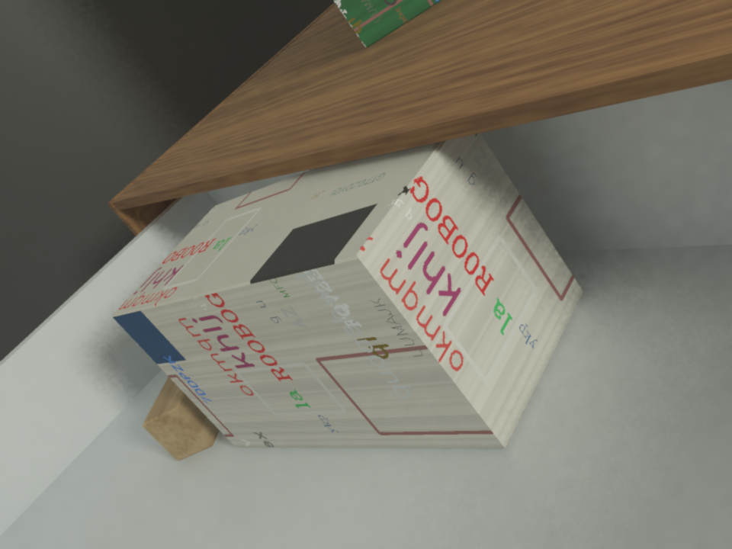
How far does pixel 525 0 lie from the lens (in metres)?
0.264

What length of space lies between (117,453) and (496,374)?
0.228 metres

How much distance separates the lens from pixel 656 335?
23.3 cm

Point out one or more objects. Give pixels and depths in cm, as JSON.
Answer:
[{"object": "box", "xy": [362, 305], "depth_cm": 22.0}]

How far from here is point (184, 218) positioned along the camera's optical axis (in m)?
0.456

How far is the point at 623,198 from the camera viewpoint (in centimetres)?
25.9

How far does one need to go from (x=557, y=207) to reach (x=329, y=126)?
0.081 meters

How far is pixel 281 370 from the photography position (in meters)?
0.266

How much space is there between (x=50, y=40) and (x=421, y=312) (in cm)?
49.5

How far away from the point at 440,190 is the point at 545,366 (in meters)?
0.062

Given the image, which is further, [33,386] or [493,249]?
[33,386]

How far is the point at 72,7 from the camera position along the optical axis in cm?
61.3

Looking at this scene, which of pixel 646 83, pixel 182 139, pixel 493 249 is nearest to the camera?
pixel 646 83

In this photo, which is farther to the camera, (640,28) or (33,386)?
(33,386)

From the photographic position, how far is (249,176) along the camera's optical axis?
31.7 cm

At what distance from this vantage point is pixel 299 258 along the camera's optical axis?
0.755 feet

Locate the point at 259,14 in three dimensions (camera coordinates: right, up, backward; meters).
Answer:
(-0.080, 0.197, -0.651)

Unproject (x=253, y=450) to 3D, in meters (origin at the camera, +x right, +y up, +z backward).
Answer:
(-0.042, -0.065, -0.320)
